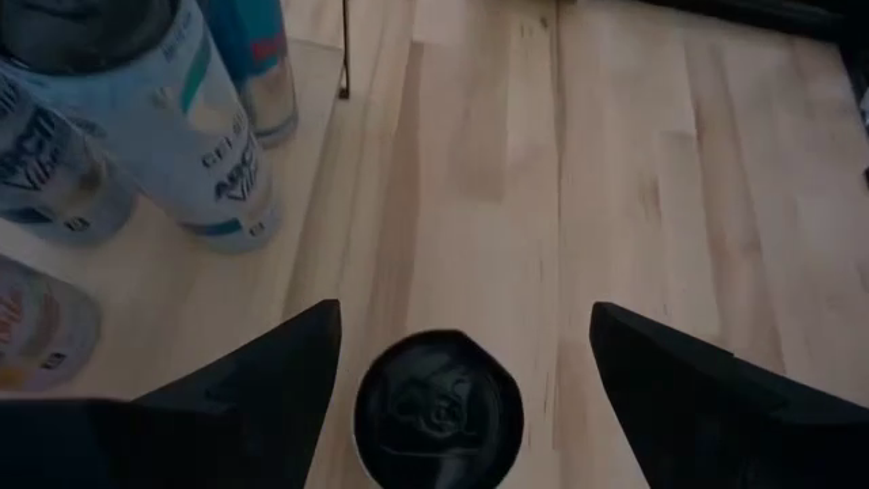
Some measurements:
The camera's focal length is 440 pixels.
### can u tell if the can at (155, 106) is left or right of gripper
Left.

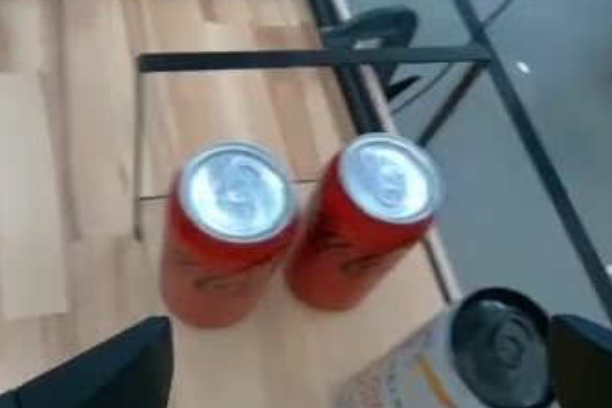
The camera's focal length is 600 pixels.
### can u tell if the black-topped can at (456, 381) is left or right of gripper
Right.

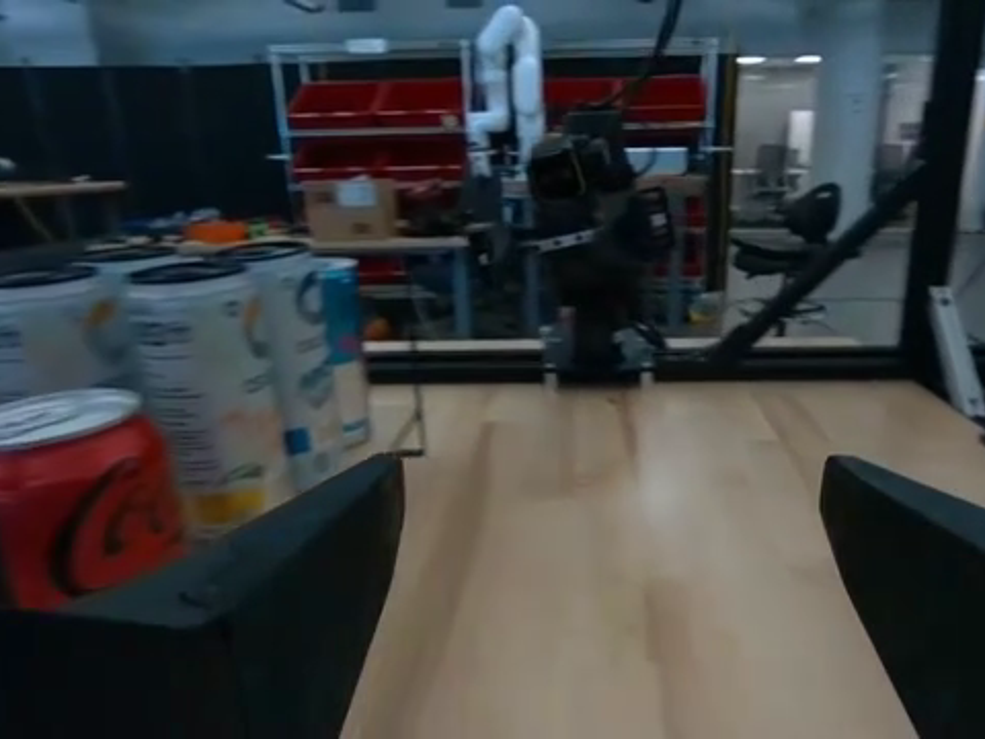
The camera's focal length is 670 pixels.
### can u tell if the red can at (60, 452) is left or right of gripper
Left.

